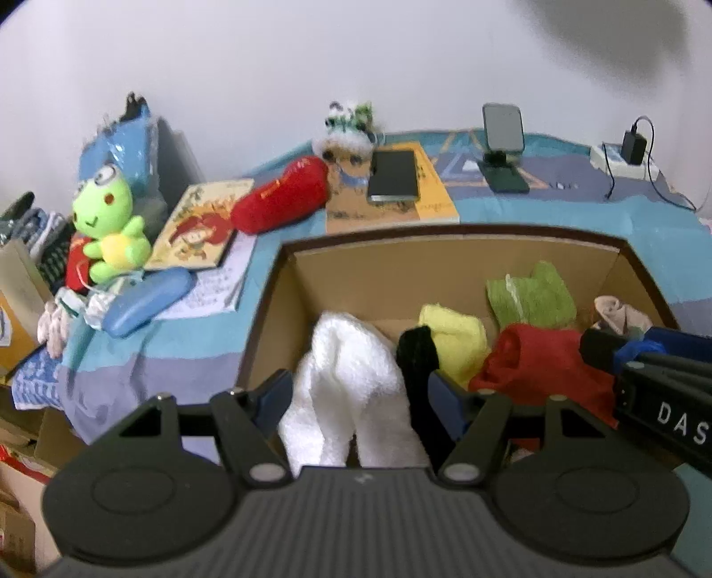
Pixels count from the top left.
1. Please give distance of the white towel seen at column 352, row 383 from point column 111, row 380. [cm] Digits only.
34.1
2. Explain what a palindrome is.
A palindrome is a word or phrase that reads the same forwards and backwards.
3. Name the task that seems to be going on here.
Handling cloths in a box
4. I'd like to know the distance between the cardboard box seen at column 445, row 267 and the frog plush seen at column 109, row 231. [cm] Digits only.
48.4
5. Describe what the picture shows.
A dark gripper is held over an open box of colourful cloths, with a green plush toy, books, a red plush object and a phone on a stand arranged on the striped cloth around it.
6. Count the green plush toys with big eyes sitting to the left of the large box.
One
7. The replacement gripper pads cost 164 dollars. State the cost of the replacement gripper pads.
The replacement gripper pads cost 164 dollars.
